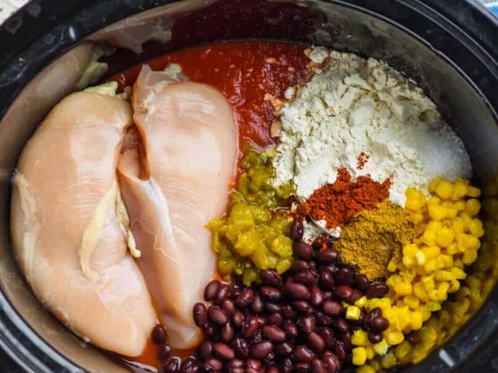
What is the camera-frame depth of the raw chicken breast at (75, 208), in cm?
53.5
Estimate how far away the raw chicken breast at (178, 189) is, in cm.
55.0
